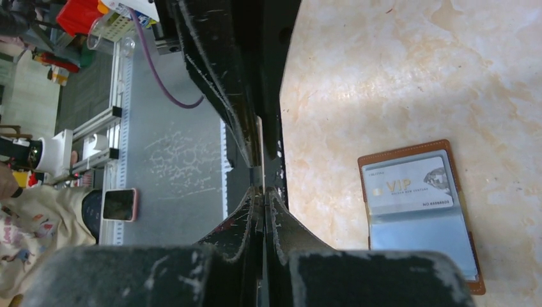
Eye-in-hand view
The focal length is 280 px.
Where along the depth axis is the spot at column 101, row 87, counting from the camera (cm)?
Depth: 303.7 centimetres.
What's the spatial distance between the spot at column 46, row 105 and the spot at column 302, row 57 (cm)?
About 460.9 centimetres, straight-line.
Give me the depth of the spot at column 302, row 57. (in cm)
Estimated at 44.2 centimetres.
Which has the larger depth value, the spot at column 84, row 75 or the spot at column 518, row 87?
The spot at column 84, row 75, it's more distant.
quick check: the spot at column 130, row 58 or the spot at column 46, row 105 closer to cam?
The spot at column 130, row 58, by the look of it.
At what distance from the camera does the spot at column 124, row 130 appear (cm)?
It's about 75.0 centimetres away.
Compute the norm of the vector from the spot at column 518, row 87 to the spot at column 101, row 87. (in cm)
Estimated: 355.5 centimetres.
